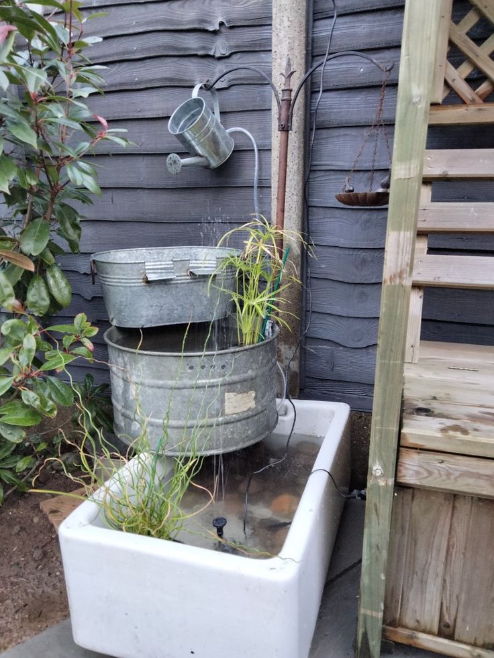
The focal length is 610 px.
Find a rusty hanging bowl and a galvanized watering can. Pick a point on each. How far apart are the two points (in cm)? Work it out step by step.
Rusty hanging bowl: pixel (363, 198), depth ≈ 180.9 cm
Galvanized watering can: pixel (199, 133), depth ≈ 198.8 cm
Offset in the image plane ≈ 56.1 cm
Depth offset = 198.8 - 180.9 = 17.9 cm
Total distance = √(offset in the image plane² + depth offset²) = √(56.1² + 17.9²) = 58.9 cm
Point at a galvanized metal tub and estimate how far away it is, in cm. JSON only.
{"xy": [192, 388], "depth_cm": 171.2}
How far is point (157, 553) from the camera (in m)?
1.390
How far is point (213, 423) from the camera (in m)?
1.731
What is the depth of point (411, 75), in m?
1.198
